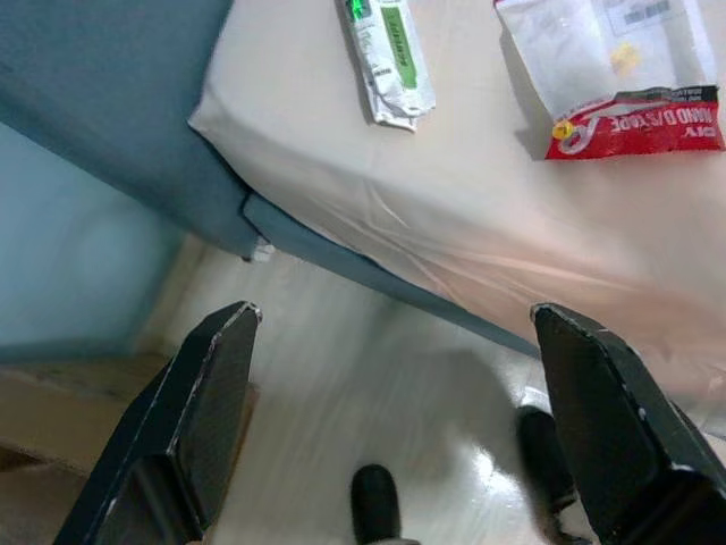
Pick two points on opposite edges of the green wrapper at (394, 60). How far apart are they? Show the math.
Physical size ≈ 5.3 cm
Edge pixels: (357, 71), (422, 53)
Size in the image = √((422 - 357)² + (71 - 53)²) = 67 px
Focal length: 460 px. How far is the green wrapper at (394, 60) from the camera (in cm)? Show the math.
Depth = focal length · physical size / size in the image = 460 · 5.3 / 67 = 36.4 cm
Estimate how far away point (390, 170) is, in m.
0.359
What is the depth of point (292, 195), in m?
0.435
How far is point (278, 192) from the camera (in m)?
0.444
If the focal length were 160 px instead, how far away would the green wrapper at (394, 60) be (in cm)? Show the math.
Depth = focal length · physical size / size in the image = 160 · 5.3 / 67 = 12.7 cm
